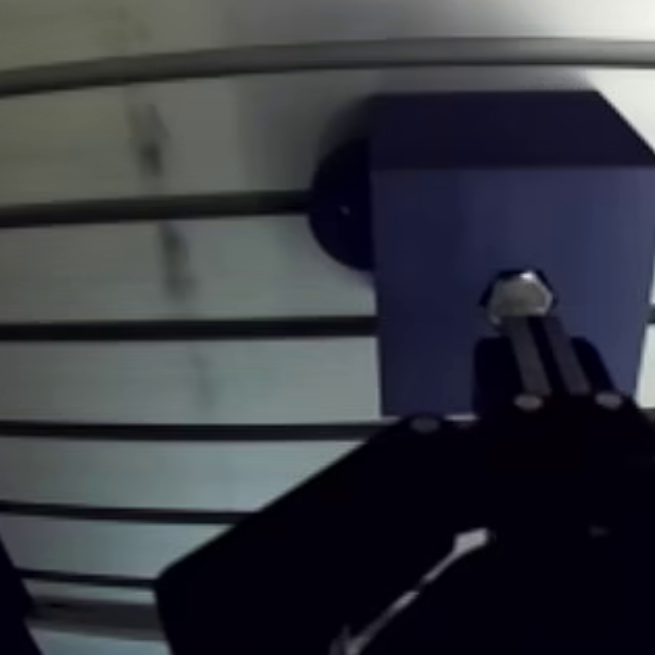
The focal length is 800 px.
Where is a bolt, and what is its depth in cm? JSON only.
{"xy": [514, 288], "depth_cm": 20.5}
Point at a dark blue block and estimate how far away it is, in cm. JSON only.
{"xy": [518, 176], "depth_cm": 19.2}
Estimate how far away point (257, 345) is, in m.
0.298
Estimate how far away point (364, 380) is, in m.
0.306
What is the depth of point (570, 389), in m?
0.144
